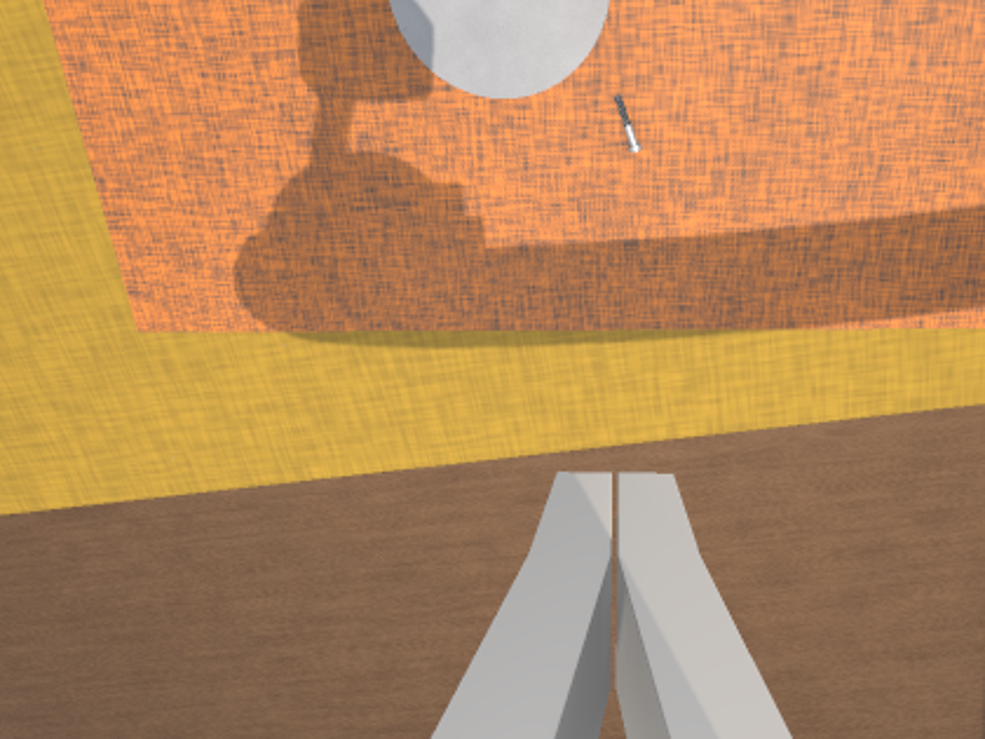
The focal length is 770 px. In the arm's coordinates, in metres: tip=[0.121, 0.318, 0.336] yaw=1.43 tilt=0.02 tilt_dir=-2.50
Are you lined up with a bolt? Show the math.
Bolt: pixel (627, 125)
Where the gripper would land: (628, 139)
Gap right in the picture ≈ -0.001 m
Gap up in the picture ≈ 0.008 m
Picture right, in the arm's axes = (cos(yaw), sin(yaw)) = (cos(1.43), sin(1.43)) = (0.140, 0.990)
Picture up, in the arm's axes = (-sin(yaw), cos(yaw)) = (-0.990, 0.140)
Move = gap right × picture right + gap up × picture up = -0.001 × (0.140, 0.990) + 0.008 × (-0.990, 0.140) = (-0.008, 0.000) m
Goal = tip + move = (0.121, 0.318) + (-0.008, 0.000) = (0.113, 0.318) m
Length of the move = √((-0.008)² + 0.000²) = 0.008 m
Lined up (within 0.02 m)? 0.008 < 0.02, so yes
